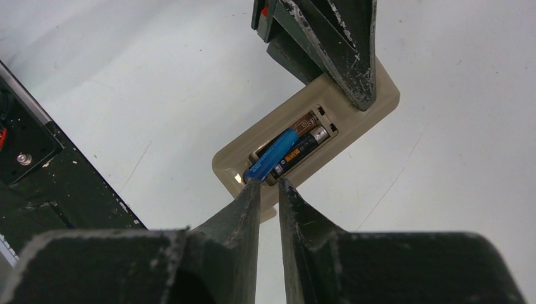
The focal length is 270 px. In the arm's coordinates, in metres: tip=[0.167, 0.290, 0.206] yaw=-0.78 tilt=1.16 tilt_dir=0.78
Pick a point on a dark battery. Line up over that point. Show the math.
Dark battery: at (313, 139)
Where the gripper would land: (267, 209)
Gap right in the picture: about 0.027 m
Gap up in the picture: about 0.030 m
Picture right, in the arm's axes = (cos(yaw), sin(yaw)) = (cos(-0.78), sin(-0.78)) = (0.711, -0.703)
Picture up, in the arm's axes = (-sin(yaw), cos(yaw)) = (0.703, 0.711)
Move = gap right * picture right + gap up * picture up = 0.027 * (0.711, -0.703) + 0.030 * (0.703, 0.711) = (0.040, 0.002) m
New position = tip + move = (0.167, 0.290) + (0.040, 0.002) = (0.207, 0.292) m
Distance to move = sqrt(0.040^2 + 0.002^2) = 0.040 m
Already lined up (within 0.02 m)? 0.040 >= 0.02, so no
